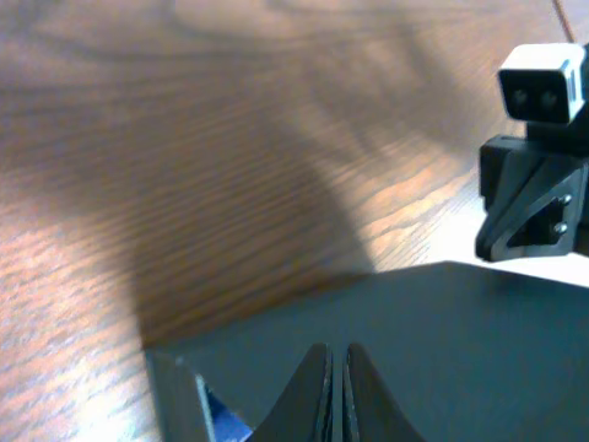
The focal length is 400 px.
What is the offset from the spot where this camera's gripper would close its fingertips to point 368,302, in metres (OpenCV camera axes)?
(0.040, 0.019, 0.163)

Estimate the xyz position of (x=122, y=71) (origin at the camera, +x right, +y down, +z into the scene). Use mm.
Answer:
(-113, -98, 275)

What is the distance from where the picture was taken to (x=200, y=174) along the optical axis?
0.949 feet

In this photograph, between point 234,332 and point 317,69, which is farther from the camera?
point 317,69

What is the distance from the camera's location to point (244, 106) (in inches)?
12.56

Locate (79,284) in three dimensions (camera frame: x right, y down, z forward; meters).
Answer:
(-0.122, 0.036, 0.239)

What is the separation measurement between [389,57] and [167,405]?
387 millimetres

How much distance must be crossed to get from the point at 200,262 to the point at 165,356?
0.071 metres

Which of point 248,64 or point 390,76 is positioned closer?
point 248,64

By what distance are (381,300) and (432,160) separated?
0.232 metres

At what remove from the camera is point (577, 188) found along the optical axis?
22.4 cm

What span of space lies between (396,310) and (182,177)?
0.550ft

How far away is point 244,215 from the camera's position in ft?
0.989

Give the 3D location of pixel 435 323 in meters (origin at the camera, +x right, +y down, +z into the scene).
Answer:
(0.071, 0.052, 0.195)

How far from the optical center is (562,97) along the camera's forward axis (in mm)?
210

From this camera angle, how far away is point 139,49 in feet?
0.930

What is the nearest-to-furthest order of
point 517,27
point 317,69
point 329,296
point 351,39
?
point 329,296
point 317,69
point 351,39
point 517,27

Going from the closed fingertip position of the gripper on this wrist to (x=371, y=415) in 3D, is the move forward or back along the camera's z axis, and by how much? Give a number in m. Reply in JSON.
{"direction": "back", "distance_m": 0.035}

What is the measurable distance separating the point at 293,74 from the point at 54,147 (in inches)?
7.66

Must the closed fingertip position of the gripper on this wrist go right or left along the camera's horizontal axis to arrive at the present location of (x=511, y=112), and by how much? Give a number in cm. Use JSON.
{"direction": "right", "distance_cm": 13.0}

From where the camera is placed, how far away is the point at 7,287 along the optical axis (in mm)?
223

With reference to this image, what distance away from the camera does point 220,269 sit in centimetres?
28.3

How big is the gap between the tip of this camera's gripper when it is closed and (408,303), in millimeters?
155

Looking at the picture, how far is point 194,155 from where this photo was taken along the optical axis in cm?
29.0

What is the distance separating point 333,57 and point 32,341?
324mm

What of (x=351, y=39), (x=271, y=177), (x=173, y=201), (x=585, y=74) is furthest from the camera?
(x=351, y=39)

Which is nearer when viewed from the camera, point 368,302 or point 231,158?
point 368,302
